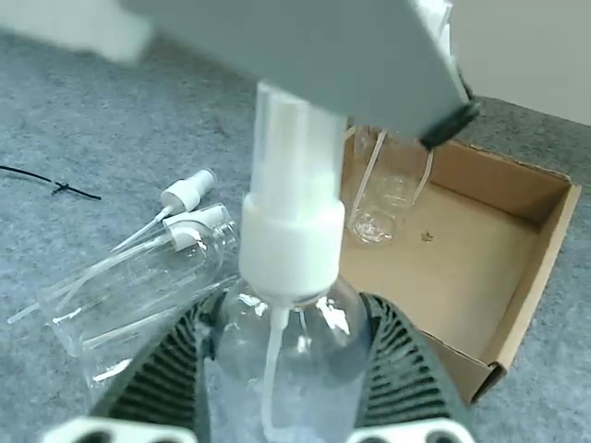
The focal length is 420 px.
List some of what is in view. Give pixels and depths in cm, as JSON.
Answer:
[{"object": "spray-topped bottle", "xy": [288, 240], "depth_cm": 8.7}, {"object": "upright spray bottle", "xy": [278, 370], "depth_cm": 10.3}]

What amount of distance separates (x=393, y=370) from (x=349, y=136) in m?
0.233

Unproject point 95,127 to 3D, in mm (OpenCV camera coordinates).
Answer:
(-193, -86, 383)

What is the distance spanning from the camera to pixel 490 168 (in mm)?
290

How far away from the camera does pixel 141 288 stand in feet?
0.834

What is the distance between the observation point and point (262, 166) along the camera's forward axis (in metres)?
0.083

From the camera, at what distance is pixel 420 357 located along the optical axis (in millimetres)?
92

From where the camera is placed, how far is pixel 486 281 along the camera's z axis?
0.845ft

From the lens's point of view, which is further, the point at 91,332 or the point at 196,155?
the point at 196,155

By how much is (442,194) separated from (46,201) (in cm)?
29.6

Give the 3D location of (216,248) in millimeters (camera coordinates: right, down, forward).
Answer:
(-60, 18, 278)

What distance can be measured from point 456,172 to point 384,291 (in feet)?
0.377

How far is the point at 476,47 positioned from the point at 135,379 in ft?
1.395

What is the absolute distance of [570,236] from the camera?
0.942ft

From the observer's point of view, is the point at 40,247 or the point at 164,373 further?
the point at 40,247

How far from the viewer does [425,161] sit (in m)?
0.314

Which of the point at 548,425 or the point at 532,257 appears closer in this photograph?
the point at 548,425

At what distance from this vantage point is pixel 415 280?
0.847ft
